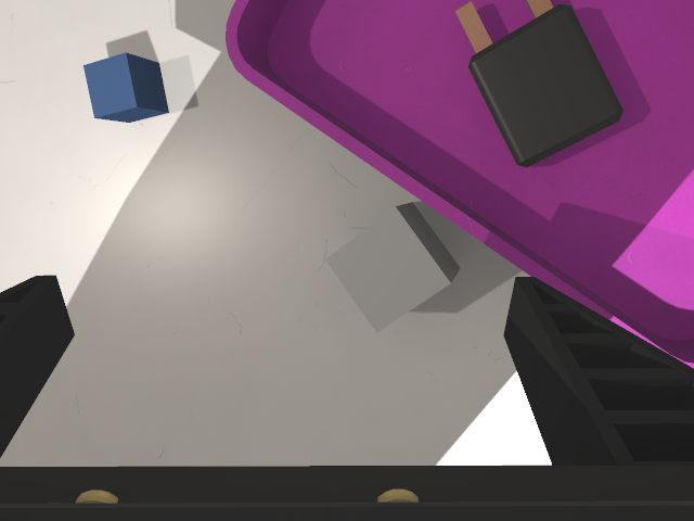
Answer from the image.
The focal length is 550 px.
Prompt: I want the one farther from the camera, the cube at (126,88) or the block at (394,265). Reply in plain English.
Response: Comparing the block at (394,265) and the cube at (126,88), the more distant object is the cube.

Prompt: Of the spot at pixel (568,88) and the tray at (451,140), which sits deeper in the scene? Reply in plain English.
Response: For the spot at pixel (568,88) versus the tray at (451,140), the deeper object is the tray at (451,140).

Prompt: In this picture, how far from the camera is the spot at pixel (64,253)? Reply in plain English.
Response: The z-distance from the camera to the spot at pixel (64,253) is 27.8 centimeters.

Prompt: please estimate depth for the plug at (541,81)
Reply in plain English.
Response: The camera is separated from the plug at (541,81) by 18.5 centimeters.

Prompt: I'd like the distance from the camera to the spot at pixel (67,232). Reply in plain English.
Response: From the viewpoint of this photo, the spot at pixel (67,232) is 27.5 centimeters away.

Prompt: Depth reading at the spot at pixel (577,55)? Reply in plain English.
Response: The spot at pixel (577,55) sits 18.0 centimeters from the camera.

